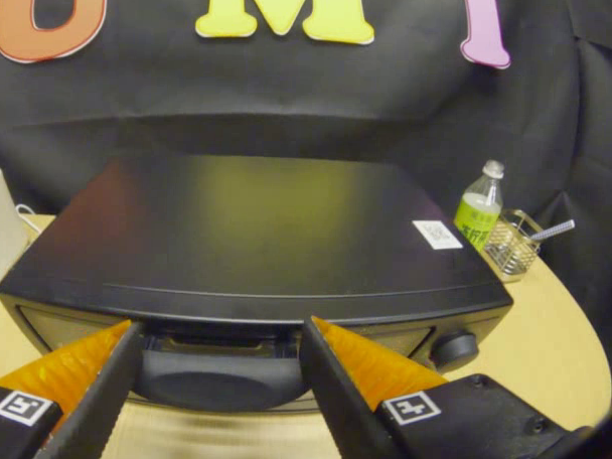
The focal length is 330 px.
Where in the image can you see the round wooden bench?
(558, 348)

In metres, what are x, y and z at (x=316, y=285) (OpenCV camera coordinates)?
(0.006, 0.033, 0.172)

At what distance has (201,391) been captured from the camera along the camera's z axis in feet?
0.416

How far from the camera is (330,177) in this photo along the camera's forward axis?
0.942 feet

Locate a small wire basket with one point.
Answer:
(513, 246)

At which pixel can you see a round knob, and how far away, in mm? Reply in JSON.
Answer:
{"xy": [454, 350], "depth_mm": 179}

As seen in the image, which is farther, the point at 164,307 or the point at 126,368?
the point at 164,307

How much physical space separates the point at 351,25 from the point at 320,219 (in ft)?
1.656

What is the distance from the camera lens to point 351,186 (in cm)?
27.7

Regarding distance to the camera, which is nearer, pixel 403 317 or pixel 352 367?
pixel 352 367

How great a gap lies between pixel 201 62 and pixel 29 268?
49.3 cm

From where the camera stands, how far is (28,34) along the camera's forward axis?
34.2cm

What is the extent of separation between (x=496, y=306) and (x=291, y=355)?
128 millimetres

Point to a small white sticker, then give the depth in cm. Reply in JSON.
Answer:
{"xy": [437, 235], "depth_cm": 22.6}

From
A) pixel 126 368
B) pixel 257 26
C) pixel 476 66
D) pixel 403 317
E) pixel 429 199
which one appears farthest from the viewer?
pixel 476 66

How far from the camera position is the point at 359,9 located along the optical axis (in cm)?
48.5

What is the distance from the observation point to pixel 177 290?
0.153 meters

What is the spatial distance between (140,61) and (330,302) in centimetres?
55.0

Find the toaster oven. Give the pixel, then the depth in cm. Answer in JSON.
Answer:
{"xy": [256, 238], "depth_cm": 20.0}

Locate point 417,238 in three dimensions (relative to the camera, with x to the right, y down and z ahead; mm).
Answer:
(78, 7, 221)

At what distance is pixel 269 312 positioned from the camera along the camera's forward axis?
15.2 cm

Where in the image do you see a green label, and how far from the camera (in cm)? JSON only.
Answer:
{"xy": [479, 207], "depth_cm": 38.3}

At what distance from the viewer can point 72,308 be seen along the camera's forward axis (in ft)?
0.426
